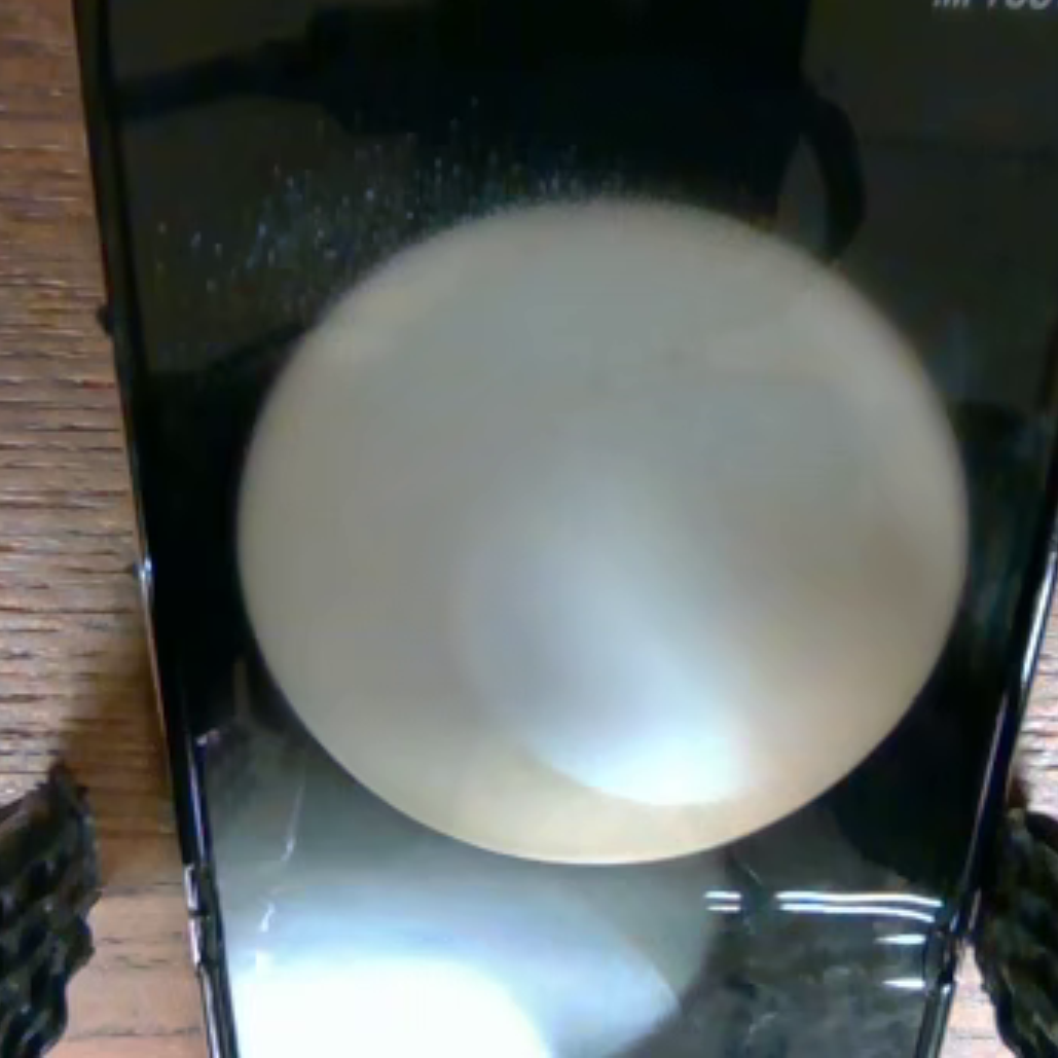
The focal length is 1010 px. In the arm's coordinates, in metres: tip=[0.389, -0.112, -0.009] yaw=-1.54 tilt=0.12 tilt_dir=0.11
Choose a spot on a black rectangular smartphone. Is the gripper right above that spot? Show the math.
Black rectangular smartphone: pixel (899, 103)
Spot straight below the gripper: (543, 859)
Gap right in the picture: about 0.025 m
Gap up in the picture: about 0.067 m
Picture right, in the arm's axes = (cos(yaw), sin(yaw)) = (cos(-1.54), sin(-1.54)) = (0.031, -1.000)
Picture up, in the arm's axes = (-sin(yaw), cos(yaw)) = (1.000, 0.031)
Move = gap right * picture right + gap up * picture up = 0.025 * (0.031, -1.000) + 0.067 * (1.000, 0.031) = (0.068, -0.023) m
New position = tip + move = (0.389, -0.112) + (0.068, -0.023) = (0.457, -0.135) m
Length of the move = sqrt(0.068^2 + (-0.023)^2) = 0.072 m
Lined up (within 0.02 m)? 0.072 >= 0.02, so no
